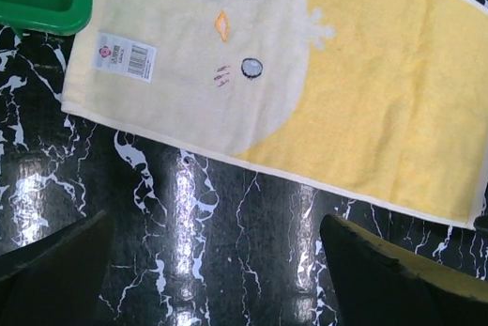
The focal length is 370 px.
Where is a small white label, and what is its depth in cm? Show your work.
Location: (121, 55)
Endpoints: (96, 49), (153, 64)
Size in the image = sqrt((153 - 96)^2 + (64 - 49)^2) = 59 px
True size: about 4.7 cm
Depth = focal length * true size / size in the image = 370 * 4.7 / 59 = 29.5 cm
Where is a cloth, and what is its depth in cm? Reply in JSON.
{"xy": [321, 65], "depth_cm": 35.3}
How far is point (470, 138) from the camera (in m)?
0.416
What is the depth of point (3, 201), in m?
0.279
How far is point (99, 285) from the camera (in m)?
0.133
